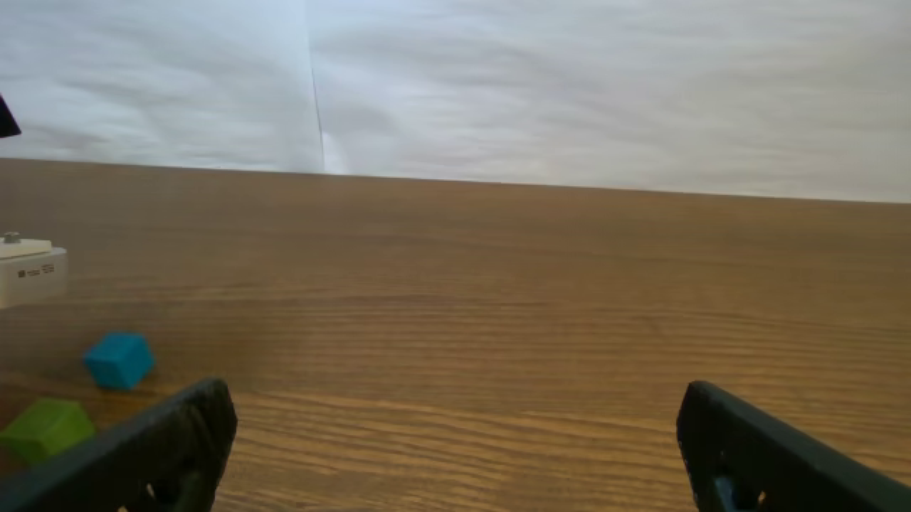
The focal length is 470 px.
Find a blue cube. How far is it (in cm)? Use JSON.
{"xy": [118, 360], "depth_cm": 30.9}
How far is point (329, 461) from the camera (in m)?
0.278
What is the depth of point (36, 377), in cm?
32.8
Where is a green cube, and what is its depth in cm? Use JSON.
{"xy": [46, 428], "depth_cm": 25.9}
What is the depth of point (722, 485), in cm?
8.5
